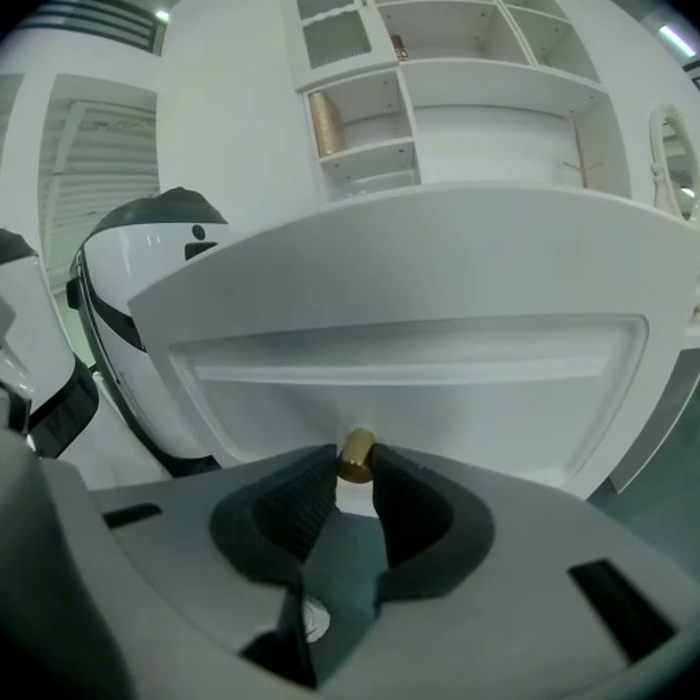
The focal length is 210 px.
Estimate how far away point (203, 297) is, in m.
0.086
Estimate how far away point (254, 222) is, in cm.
81.0
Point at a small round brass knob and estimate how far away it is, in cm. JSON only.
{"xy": [356, 453], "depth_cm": 8.9}
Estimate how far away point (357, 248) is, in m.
0.063
